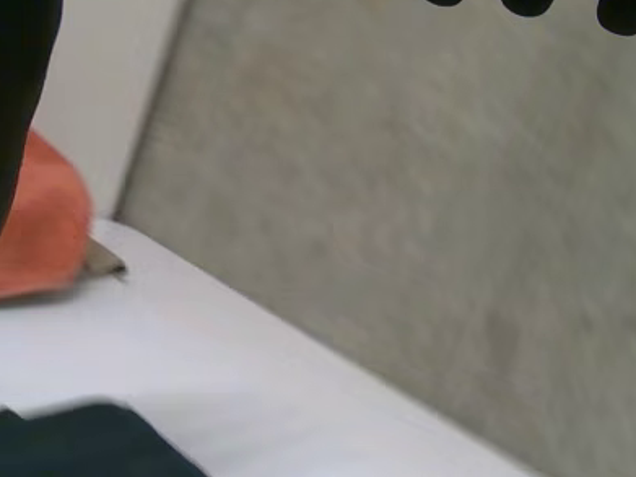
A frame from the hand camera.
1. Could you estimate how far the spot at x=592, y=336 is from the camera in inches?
23 inches
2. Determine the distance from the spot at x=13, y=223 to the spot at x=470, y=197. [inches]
17 inches
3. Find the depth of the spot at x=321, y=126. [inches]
31 inches
